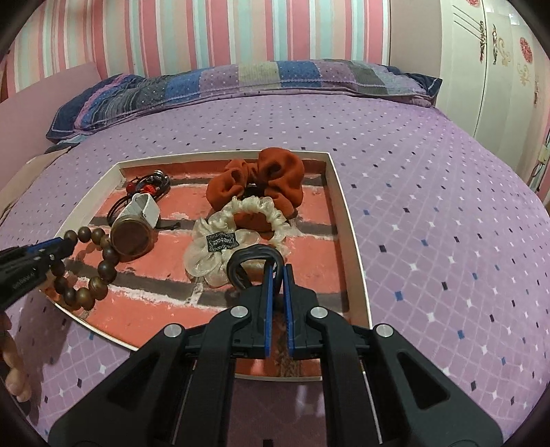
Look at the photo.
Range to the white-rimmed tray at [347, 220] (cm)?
Approx. 16.8 cm

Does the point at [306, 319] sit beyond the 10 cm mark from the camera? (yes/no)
No

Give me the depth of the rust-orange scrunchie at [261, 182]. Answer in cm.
Approx. 19.3 cm

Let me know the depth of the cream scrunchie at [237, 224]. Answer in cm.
Approx. 18.2 cm

